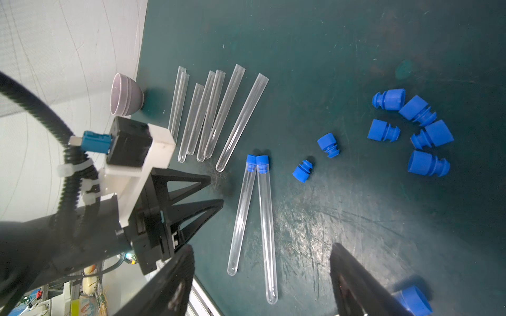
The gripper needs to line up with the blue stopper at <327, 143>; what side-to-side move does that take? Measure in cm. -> Just about 6.7 cm right.
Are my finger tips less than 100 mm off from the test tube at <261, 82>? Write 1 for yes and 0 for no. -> 0
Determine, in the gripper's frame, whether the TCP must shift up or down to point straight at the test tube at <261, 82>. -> Move the gripper up.
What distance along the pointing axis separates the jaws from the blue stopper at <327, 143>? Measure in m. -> About 0.101 m, forward only.
